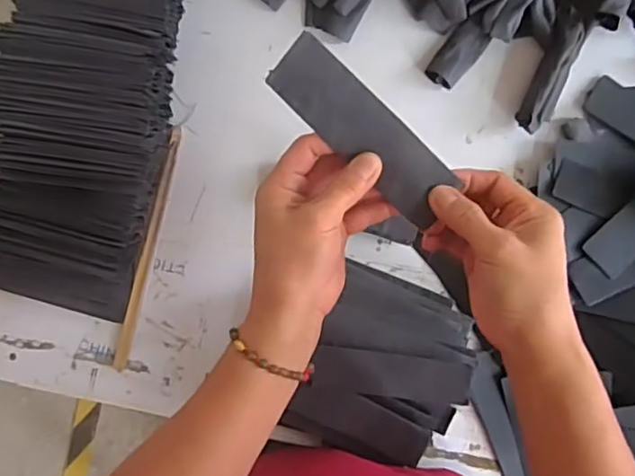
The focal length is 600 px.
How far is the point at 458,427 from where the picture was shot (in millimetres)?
651

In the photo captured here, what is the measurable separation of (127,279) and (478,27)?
1.534ft

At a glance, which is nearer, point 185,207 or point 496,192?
point 496,192

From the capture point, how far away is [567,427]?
36.7 cm

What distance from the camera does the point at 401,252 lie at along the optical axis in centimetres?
65.8

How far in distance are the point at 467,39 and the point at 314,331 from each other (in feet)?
1.344

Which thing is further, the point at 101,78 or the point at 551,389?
the point at 101,78

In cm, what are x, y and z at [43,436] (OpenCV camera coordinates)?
(-67.3, 49.0, 147.7)

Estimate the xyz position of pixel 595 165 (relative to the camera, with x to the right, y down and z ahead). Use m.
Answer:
(0.294, -0.077, 0.636)

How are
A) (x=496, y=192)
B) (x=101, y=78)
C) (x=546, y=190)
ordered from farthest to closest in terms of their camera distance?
(x=546, y=190) → (x=101, y=78) → (x=496, y=192)

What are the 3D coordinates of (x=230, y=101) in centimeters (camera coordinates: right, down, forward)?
(-9.8, -15.5, 67.9)

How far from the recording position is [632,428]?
61.3 cm

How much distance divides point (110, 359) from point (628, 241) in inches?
22.35

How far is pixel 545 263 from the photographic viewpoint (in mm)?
376

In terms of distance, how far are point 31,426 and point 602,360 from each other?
1.352 meters

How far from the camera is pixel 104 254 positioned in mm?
624

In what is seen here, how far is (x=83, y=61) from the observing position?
57.9 cm

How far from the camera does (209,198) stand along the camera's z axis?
67.6 centimetres

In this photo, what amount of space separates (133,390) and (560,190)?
50.8 centimetres

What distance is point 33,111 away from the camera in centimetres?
58.7

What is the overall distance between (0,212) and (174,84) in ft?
0.751

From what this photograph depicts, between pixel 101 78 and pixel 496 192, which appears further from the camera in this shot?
pixel 101 78

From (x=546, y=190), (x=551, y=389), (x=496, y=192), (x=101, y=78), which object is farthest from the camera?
(x=546, y=190)
